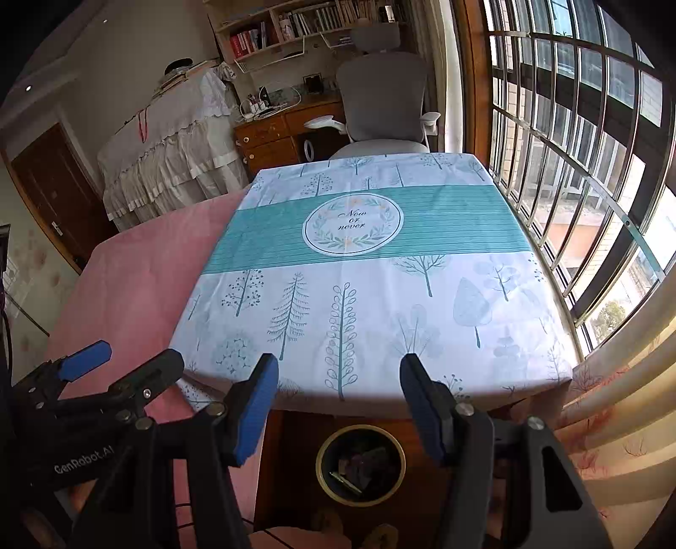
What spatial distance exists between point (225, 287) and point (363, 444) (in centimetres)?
60.2

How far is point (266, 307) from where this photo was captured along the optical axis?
40.8cm

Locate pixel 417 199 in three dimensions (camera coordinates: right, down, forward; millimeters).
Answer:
(166, -194, 506)

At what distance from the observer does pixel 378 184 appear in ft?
1.867

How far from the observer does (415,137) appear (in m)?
1.094

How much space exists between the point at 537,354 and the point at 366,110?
4.270 feet

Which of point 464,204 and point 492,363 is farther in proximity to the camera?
point 464,204

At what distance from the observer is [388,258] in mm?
417

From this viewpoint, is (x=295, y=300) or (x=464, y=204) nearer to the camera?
(x=295, y=300)

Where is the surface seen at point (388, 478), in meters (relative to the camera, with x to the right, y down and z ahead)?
(0.141, 0.531, 0.583)

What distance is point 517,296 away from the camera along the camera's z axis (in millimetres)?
318

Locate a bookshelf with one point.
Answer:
(295, 25)

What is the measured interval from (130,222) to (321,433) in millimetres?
2290

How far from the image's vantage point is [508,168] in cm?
93.3

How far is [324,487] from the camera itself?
0.534m

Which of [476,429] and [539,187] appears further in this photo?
[539,187]

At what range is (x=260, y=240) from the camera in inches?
20.64

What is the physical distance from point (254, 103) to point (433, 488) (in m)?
2.180
